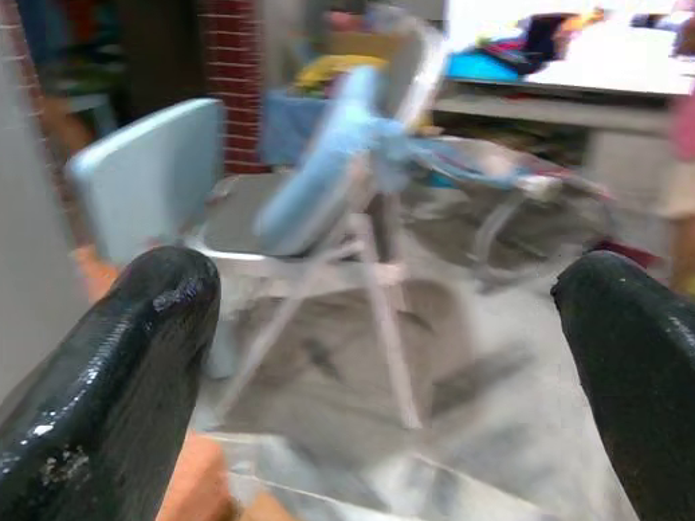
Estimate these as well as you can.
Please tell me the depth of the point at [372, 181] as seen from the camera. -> Its depth is about 85.6 cm.
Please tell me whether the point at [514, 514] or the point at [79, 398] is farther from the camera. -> The point at [514, 514] is the farther one.
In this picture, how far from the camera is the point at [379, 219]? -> Somewhere near 103.0 cm.
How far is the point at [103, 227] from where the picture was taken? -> Its depth is about 78.5 cm.
